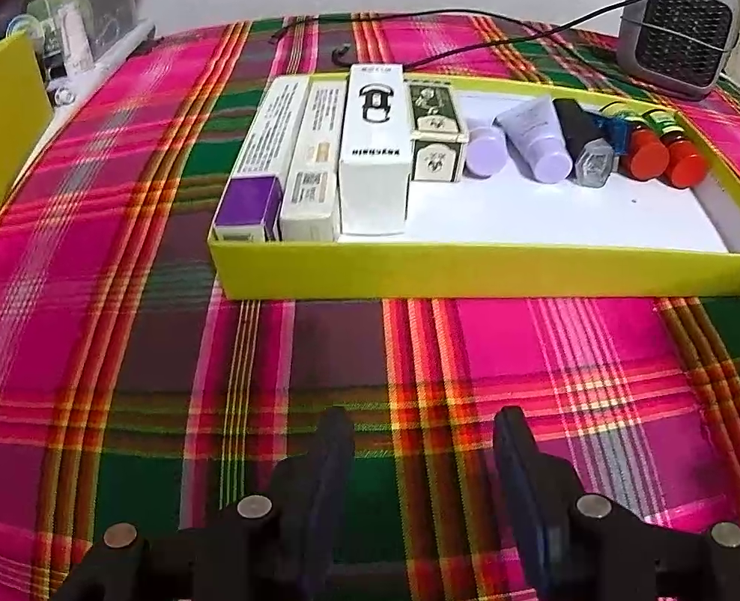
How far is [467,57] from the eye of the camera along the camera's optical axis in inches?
14.41

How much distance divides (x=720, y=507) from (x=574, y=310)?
108 mm

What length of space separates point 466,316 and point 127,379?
144mm

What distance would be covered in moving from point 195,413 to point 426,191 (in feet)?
0.505

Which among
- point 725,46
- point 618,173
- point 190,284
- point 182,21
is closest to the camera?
point 190,284

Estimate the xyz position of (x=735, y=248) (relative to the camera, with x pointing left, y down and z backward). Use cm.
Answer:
(-21.5, -3.1, -20.7)

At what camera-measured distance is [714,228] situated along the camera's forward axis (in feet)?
0.726

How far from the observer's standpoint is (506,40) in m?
0.408

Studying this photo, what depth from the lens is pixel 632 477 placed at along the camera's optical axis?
0.139 metres

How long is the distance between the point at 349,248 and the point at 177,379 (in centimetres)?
8.6

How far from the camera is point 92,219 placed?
0.764 feet

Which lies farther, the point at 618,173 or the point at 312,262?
the point at 618,173

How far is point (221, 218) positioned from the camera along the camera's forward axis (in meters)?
0.170

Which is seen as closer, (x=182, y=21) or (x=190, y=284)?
(x=190, y=284)

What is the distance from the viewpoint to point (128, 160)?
0.268 meters

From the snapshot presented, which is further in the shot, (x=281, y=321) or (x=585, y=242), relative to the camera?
(x=585, y=242)

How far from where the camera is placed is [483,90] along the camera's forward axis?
10.27 inches

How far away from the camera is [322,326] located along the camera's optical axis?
18.5 cm

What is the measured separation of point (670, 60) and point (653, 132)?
0.675 ft

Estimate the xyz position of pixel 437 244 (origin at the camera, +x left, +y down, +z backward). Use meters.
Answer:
(-0.025, -0.021, -0.166)

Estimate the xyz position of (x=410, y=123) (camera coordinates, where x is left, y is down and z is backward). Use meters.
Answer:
(-0.017, -0.081, -0.199)

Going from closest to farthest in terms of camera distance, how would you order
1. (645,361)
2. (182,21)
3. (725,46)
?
(645,361) < (725,46) < (182,21)

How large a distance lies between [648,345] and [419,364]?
4.03 inches
